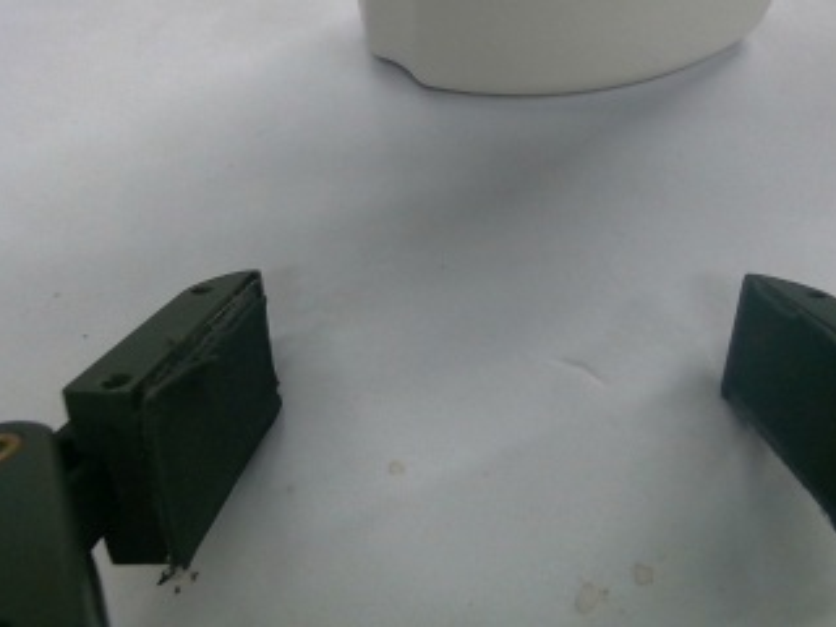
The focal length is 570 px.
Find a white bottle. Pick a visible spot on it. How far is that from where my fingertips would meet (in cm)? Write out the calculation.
Where the fingertips would meet: pixel (515, 323), depth ≈ 11.2 cm
White bottle: pixel (487, 45), depth ≈ 12.6 cm
Ahead = object depth - fingertip depth = 12.6 - 11.2 = 1.4 cm
Right of the fingertips ≈ -0.5 cm
Down from the fingertips ≈ -6.2 cm
Distance = √(ahead² + right² + down²) = √(1.4² + (-0.5)² + (-6.2)²) = 6.4 cm
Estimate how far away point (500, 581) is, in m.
0.090
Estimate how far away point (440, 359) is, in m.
0.106
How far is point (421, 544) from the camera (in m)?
0.092
